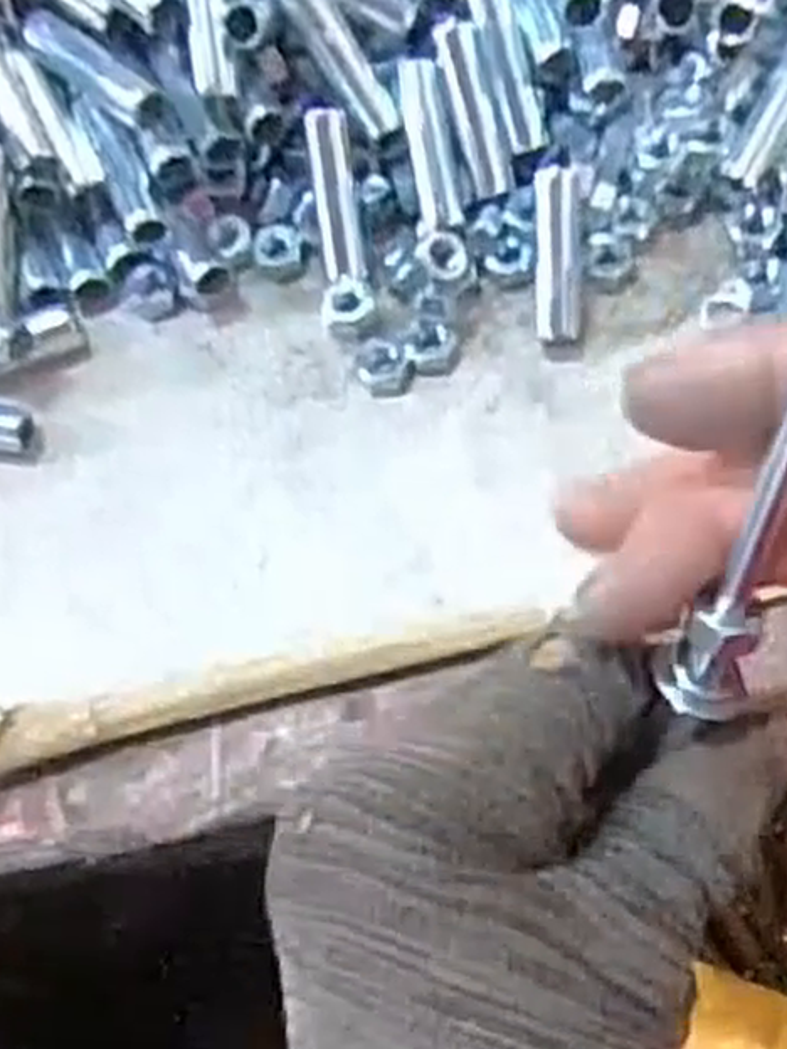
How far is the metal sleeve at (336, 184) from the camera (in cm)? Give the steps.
Opposite edges: (323, 107), (348, 279)
True span ~ 4.5 cm
Span in pixels = sqrt((348 - 323)**2 + (279 - 107)**2) = 174 px
Focal length ~ 1330 px
Distance = focal length * true span / span in pixels = 1330 * 4.5 / 174 = 34.4 cm
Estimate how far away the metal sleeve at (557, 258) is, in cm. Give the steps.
Opposite edges: (558, 166), (557, 349)
True span ~ 4.8 cm
Span in pixels = sqrt((558 - 557)**2 + (349 - 166)**2) = 183 px
Distance = focal length * true span / span in pixels = 1330 * 4.8 / 183 = 34.9 cm
